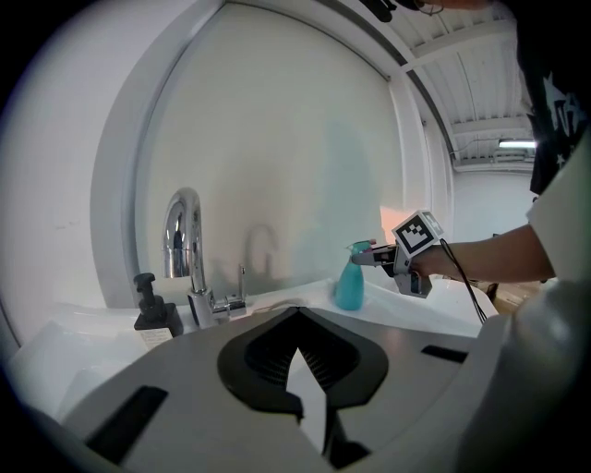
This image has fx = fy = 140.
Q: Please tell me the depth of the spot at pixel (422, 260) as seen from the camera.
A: ~22.3 centimeters
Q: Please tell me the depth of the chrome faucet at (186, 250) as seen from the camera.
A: ~9.2 centimeters
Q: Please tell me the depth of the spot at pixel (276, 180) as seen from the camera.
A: ~45.5 centimeters
